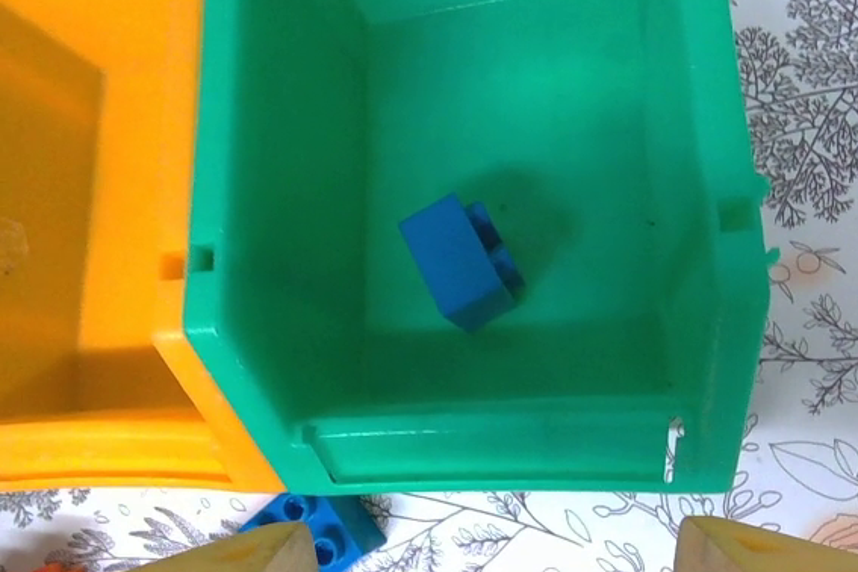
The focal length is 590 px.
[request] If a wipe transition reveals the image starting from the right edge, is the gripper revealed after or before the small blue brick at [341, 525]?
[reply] before
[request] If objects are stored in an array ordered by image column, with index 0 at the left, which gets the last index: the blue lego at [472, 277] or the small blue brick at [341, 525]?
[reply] the blue lego
